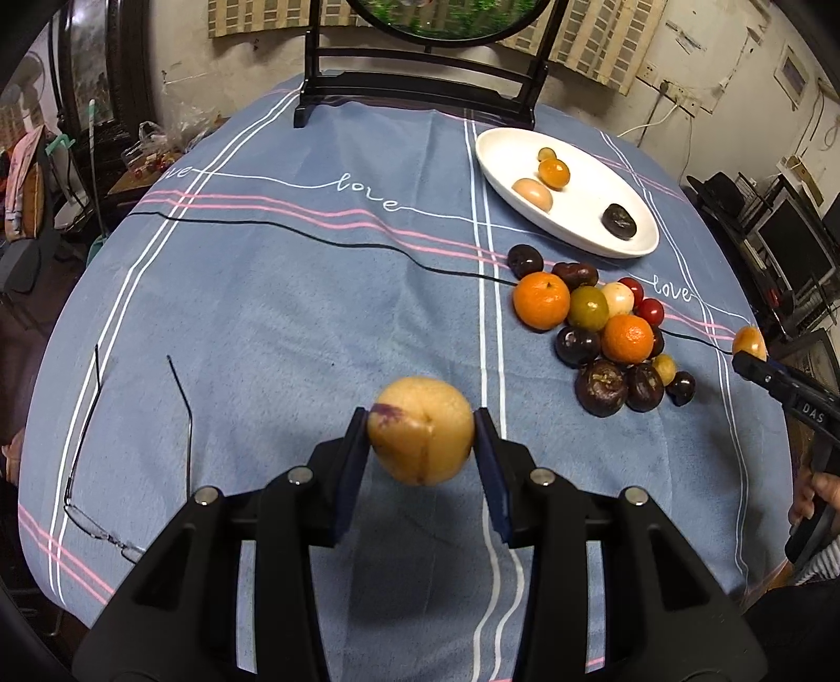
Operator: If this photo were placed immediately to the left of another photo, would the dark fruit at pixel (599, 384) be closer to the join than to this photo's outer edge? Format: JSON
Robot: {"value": "yes"}
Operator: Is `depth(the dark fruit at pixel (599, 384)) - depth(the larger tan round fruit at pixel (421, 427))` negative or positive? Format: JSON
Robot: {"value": "positive"}
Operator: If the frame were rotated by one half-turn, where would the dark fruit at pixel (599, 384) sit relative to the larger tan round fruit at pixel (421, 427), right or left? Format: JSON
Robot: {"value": "left"}
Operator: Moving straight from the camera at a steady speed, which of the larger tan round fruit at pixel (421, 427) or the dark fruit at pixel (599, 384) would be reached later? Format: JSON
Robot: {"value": "the dark fruit"}
